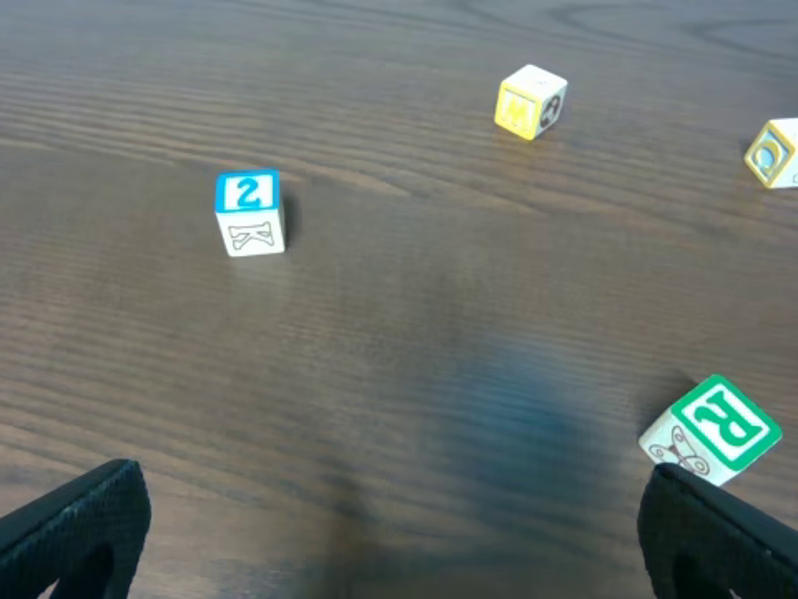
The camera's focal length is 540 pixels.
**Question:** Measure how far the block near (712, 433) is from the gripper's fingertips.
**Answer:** 5.9 inches

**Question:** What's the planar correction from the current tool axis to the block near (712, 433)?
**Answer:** 4.5 inches right and 2.1 inches down

